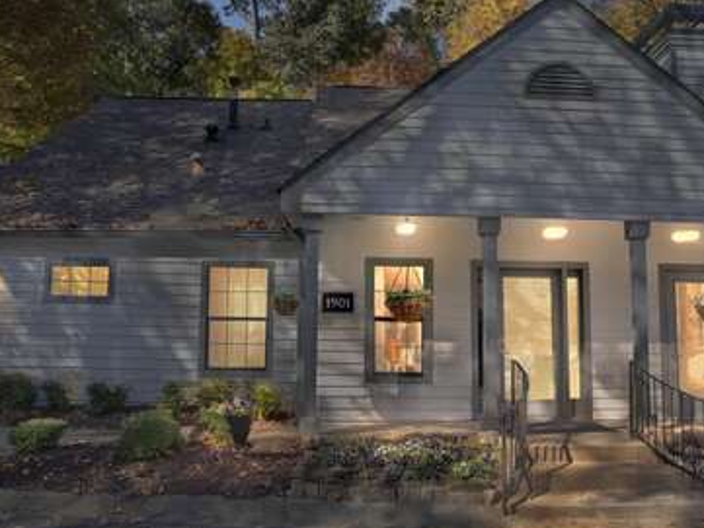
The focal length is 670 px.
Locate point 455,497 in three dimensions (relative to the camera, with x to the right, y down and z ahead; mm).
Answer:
(1098, 2481, 7034)

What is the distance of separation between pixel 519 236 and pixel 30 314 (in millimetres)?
9017

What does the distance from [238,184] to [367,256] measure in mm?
4373

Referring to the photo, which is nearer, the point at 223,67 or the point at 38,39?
the point at 38,39

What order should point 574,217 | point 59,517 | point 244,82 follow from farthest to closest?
point 244,82 > point 574,217 > point 59,517

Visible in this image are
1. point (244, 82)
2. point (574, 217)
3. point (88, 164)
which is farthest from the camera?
point (244, 82)

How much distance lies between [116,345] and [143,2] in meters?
22.8

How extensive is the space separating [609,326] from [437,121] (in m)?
4.43

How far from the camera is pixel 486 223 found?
30.8 feet

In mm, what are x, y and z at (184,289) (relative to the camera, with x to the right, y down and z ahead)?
(-3118, 481, 12610)

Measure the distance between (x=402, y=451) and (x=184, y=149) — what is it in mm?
9957

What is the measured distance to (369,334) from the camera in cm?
1079

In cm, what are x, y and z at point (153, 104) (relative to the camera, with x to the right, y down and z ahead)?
(-514, -413, 1763)

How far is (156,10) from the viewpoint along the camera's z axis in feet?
99.9

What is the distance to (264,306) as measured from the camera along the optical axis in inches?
496

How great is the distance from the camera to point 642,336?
9261mm

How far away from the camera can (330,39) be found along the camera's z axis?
99.5 ft

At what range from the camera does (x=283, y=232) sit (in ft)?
40.8

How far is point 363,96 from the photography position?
52.9ft

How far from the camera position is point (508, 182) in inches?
376

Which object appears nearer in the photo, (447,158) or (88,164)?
(447,158)

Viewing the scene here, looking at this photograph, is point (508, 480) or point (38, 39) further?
point (38, 39)

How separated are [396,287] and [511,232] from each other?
207cm
